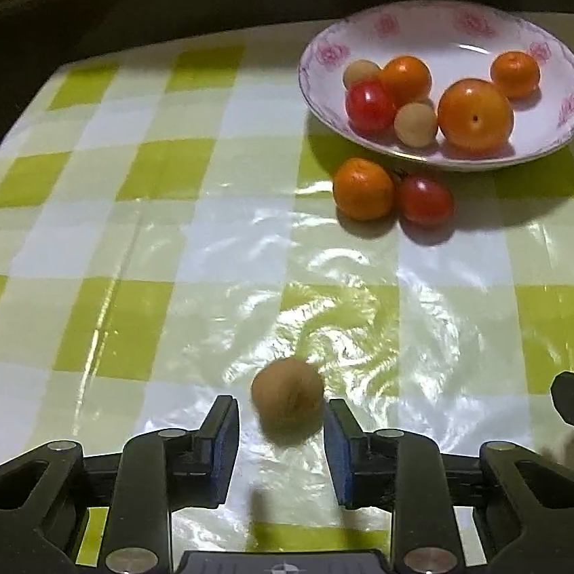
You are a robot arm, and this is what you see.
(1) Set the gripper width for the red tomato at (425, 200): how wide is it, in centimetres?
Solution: Approx. 3.0 centimetres
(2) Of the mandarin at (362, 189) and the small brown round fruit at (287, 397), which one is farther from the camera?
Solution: The mandarin
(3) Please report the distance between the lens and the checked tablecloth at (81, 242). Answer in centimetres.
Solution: Approx. 28.6 centimetres
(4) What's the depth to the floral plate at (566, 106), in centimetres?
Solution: Approx. 26.0 centimetres
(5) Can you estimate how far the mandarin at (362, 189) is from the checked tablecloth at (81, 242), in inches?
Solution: Approx. 6.5 inches
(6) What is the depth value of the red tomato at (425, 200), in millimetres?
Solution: Approx. 241 millimetres
